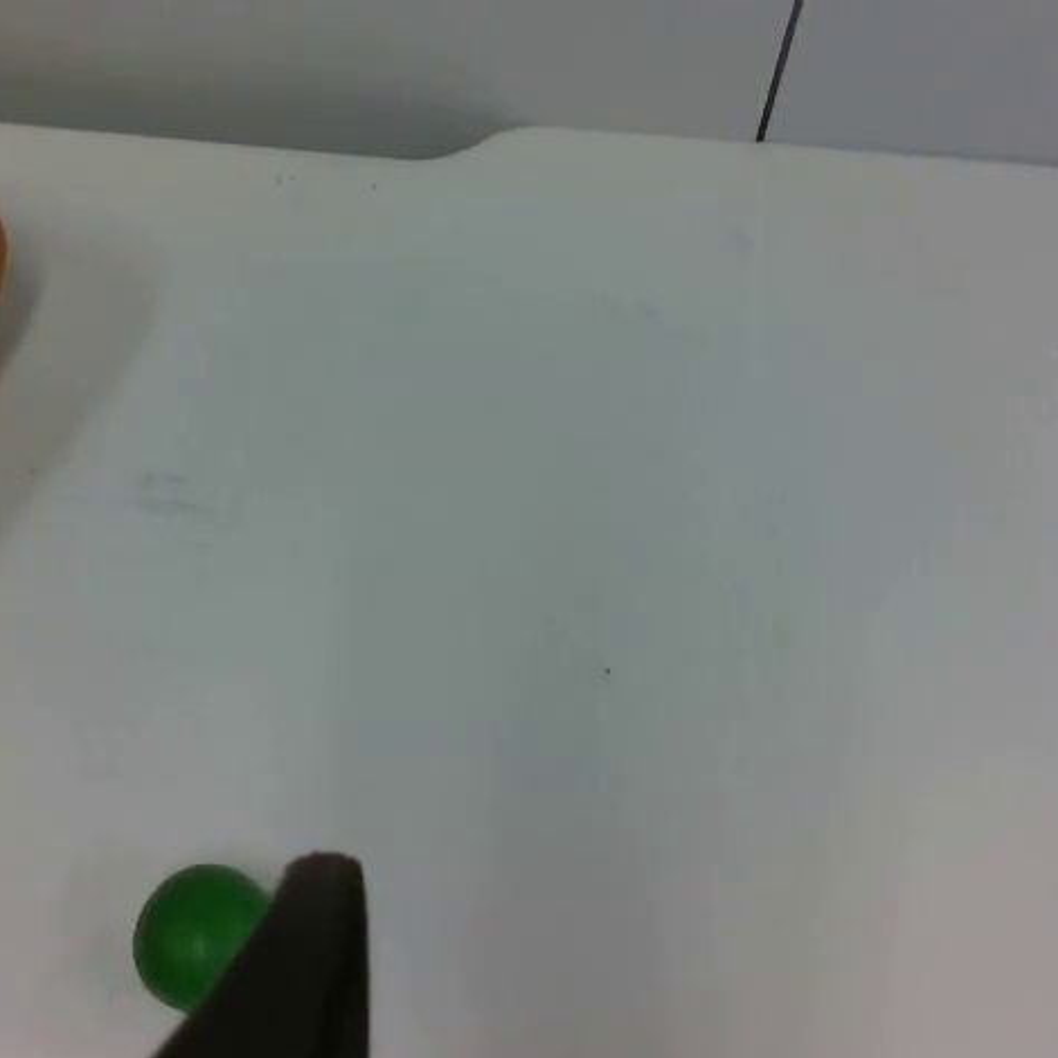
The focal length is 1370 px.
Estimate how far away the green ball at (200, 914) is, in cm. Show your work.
True size ≈ 4.3 cm
Endpoints: (149, 988), (233, 868)
Size in pixels = √((233 − 149)² + (988 − 868)²) = 146 px
Depth = focal length × true size / size in pixels = 1370 × 4.3 / 146 = 40.3 cm
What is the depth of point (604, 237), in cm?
63.0
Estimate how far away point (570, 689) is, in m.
0.505
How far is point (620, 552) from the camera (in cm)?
53.8
